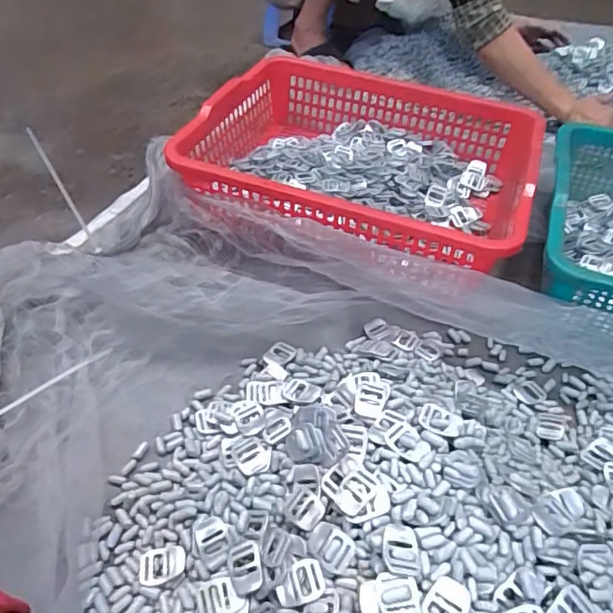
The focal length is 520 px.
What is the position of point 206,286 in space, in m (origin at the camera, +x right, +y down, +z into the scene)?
(-0.114, -0.023, 0.589)

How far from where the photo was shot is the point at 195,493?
19.13 inches

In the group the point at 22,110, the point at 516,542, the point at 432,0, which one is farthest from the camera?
the point at 432,0

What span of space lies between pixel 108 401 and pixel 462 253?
43.1 cm

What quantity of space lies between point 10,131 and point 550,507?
1.27m

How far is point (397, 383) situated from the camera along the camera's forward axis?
0.55 meters

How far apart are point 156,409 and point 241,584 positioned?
204mm

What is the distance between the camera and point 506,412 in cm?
56.3

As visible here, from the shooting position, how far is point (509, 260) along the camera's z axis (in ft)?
2.61

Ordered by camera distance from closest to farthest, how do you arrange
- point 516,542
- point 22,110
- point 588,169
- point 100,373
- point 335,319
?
1. point 516,542
2. point 100,373
3. point 335,319
4. point 588,169
5. point 22,110

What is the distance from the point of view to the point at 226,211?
0.69m

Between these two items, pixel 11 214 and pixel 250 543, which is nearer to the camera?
pixel 250 543

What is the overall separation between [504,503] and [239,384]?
11.42 inches

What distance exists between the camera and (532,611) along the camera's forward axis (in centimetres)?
37.9

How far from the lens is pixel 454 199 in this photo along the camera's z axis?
0.83 metres

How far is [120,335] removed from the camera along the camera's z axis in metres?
0.59

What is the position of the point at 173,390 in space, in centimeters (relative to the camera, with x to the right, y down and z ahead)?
(-14.8, 9.3, 57.5)

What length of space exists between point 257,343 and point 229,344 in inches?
1.30

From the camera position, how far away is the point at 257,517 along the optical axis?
1.530 ft

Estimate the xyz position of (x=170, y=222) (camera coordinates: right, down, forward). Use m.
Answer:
(-0.195, -0.120, 0.746)

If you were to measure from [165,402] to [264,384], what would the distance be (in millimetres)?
110

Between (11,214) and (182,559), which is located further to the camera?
(11,214)
